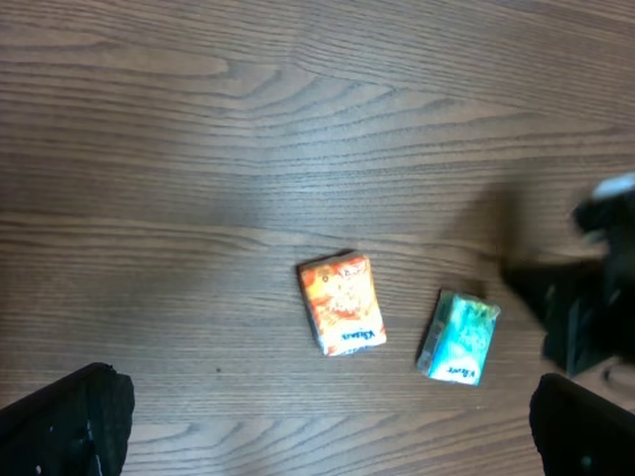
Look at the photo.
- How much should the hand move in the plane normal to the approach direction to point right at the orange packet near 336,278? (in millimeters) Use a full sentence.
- The alignment correction needed for the orange packet near 336,278 in the gripper frame is 6 mm right and 97 mm down.
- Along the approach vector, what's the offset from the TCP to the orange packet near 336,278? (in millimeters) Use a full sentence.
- The approach depth from the fingertips to the orange packet near 336,278 is about 208 mm.
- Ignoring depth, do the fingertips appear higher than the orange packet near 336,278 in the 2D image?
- No.
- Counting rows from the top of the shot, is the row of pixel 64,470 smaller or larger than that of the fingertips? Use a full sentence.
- The row number is larger for pixel 64,470.
